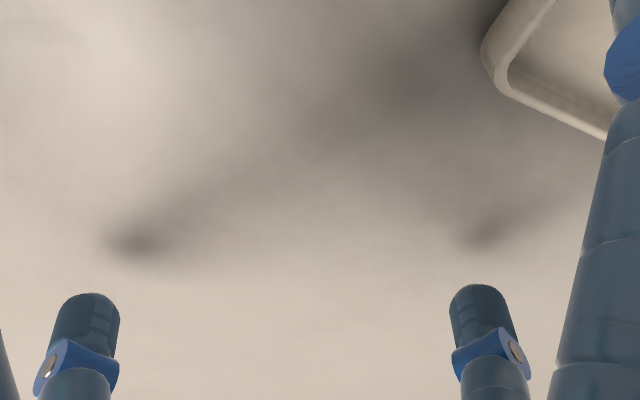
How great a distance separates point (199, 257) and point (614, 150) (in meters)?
0.163

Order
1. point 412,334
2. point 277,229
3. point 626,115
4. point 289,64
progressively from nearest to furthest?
point 626,115 < point 289,64 < point 277,229 < point 412,334

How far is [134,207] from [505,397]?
0.126 metres

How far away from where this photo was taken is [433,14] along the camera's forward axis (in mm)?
147

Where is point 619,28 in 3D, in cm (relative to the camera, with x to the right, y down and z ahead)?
(3.9, -2.3, 7.3)

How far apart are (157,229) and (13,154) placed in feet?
0.163

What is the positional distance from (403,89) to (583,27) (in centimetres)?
5.0

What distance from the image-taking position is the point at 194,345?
0.238 meters

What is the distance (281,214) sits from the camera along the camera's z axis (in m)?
0.191

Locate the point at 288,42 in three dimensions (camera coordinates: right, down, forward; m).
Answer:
(-0.008, -0.042, 0.150)

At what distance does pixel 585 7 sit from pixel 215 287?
0.505 ft

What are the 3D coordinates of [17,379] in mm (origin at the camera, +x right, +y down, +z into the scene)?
(-134, 80, 247)

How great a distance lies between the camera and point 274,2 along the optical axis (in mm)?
143

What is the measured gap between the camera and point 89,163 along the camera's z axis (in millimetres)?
172

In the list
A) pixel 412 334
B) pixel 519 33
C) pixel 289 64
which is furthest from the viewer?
pixel 412 334

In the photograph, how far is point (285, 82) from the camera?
15.8cm

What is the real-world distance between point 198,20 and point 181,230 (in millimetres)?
77

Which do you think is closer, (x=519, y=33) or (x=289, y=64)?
(x=519, y=33)

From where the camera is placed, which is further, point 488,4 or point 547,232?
point 547,232

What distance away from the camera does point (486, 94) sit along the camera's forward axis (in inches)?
6.45

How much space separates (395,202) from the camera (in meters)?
0.190

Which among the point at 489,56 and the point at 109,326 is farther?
the point at 109,326

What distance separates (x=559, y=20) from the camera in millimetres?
147
